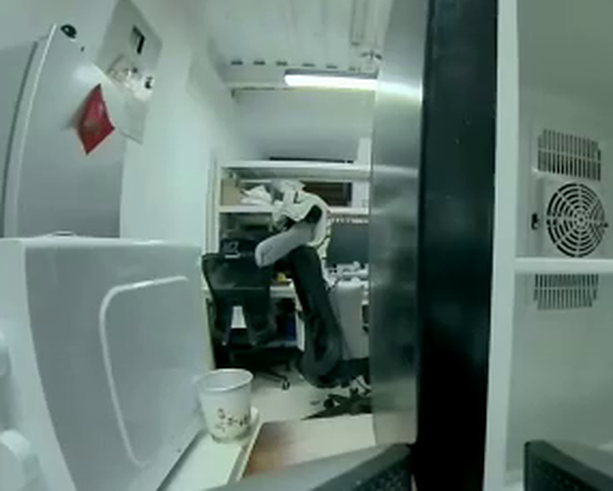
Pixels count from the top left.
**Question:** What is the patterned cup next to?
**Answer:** The cup is next to a white appliance with a rounded raised outline on its side.

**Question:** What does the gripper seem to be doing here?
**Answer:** Possibly opening or reaching into a white compartment

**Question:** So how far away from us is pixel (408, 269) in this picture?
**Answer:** 0.10 meters from the camera.

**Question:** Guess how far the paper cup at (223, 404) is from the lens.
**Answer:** It's roughly 0.40 meters from the lens.

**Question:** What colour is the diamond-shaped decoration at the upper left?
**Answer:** Red

